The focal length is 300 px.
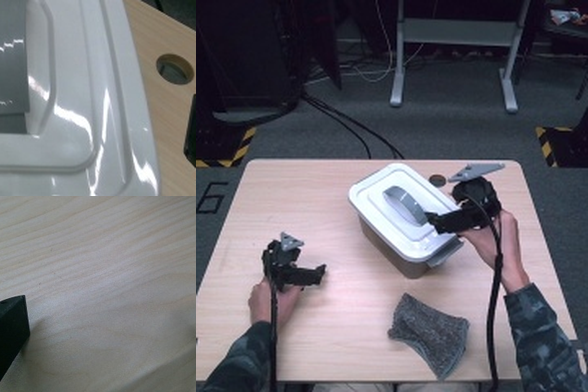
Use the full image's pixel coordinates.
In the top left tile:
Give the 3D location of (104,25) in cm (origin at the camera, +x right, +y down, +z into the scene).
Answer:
(0.4, -6.1, 25.3)

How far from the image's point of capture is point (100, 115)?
0.213 metres

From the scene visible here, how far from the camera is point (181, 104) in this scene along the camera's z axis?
382 millimetres

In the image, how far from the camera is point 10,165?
17.9 centimetres

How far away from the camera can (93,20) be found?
0.830ft

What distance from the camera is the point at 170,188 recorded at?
32.3cm

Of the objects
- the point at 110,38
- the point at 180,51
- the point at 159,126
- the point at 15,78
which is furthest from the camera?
the point at 180,51

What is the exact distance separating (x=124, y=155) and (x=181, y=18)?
1.360 m

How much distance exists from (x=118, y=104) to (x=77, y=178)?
62 millimetres

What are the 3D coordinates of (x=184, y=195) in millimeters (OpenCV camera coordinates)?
(83, 97, 323)

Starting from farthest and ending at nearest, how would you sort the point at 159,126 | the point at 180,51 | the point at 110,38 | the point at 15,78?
the point at 180,51, the point at 159,126, the point at 110,38, the point at 15,78

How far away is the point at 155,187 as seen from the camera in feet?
0.624

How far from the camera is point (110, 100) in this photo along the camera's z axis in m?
0.219

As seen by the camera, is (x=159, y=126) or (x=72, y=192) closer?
(x=72, y=192)

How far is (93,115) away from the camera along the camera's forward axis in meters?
0.211

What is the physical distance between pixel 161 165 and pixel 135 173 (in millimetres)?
151

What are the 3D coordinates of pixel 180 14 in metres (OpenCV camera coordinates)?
(0.369, -0.389, 1.462)

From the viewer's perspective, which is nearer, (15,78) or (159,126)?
(15,78)

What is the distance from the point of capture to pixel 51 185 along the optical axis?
0.591ft

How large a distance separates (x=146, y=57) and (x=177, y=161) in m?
0.139

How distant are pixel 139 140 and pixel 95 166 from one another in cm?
3.3

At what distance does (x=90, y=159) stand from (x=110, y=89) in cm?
5.6
